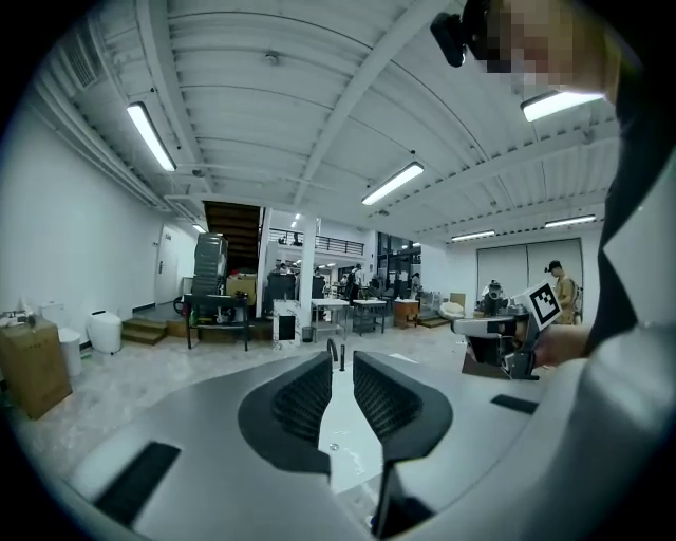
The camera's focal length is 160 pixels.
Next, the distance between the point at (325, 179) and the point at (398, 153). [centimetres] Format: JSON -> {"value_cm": 128}
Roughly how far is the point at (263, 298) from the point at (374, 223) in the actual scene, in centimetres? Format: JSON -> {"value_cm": 323}
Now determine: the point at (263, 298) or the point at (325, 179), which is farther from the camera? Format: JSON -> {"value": "point at (263, 298)"}
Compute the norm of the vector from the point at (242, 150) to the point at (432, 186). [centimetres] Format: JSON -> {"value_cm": 303}
